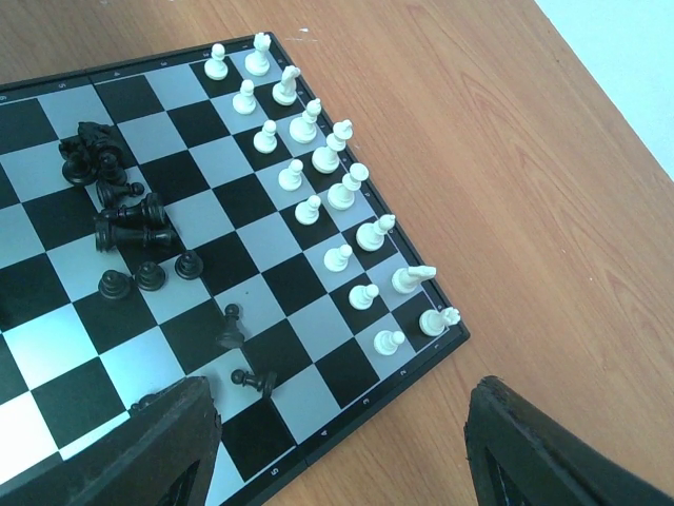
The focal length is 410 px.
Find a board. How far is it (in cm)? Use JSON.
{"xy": [82, 355], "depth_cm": 20.6}
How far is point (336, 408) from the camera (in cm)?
24.0
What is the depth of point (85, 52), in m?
0.282
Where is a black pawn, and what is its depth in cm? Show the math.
Location: (116, 284)
Edge pixels: (109, 299), (120, 273)
Span in the image = sqrt((120 - 109)^2 + (299 - 273)^2) = 28 px
True span: about 1.5 cm
Depth = focal length * true span / span in the image = 410 * 1.5 / 28 = 22.0 cm
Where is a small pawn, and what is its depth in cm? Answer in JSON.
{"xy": [308, 210], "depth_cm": 26.8}
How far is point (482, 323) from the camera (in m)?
0.315
